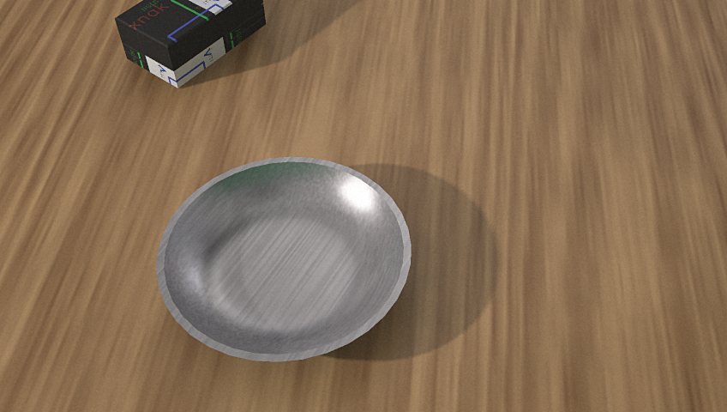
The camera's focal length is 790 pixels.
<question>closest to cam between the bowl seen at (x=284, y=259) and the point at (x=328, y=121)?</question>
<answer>the bowl seen at (x=284, y=259)</answer>
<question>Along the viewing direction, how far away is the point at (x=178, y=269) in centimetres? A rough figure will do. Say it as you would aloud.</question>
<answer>thirty-one centimetres</answer>
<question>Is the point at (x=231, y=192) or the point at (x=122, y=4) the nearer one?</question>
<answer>the point at (x=231, y=192)</answer>
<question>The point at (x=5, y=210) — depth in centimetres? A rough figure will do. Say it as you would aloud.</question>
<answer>thirty-five centimetres</answer>
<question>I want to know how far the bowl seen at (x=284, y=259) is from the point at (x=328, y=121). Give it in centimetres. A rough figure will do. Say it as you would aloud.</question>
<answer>nine centimetres</answer>
